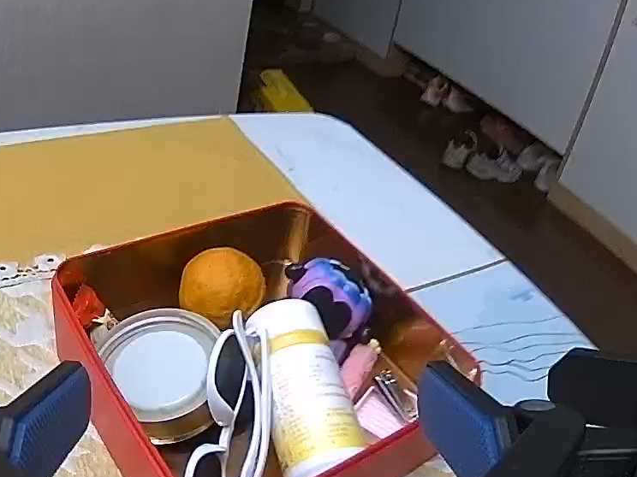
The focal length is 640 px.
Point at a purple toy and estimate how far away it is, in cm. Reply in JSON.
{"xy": [334, 294], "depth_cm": 37.3}
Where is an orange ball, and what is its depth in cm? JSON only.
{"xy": [221, 280], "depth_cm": 36.4}
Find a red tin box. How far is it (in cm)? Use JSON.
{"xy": [124, 435], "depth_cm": 28.5}
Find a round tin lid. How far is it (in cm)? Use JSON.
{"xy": [159, 362], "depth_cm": 33.5}
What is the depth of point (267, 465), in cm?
32.1
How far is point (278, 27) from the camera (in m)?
2.926
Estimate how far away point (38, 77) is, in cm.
122.9
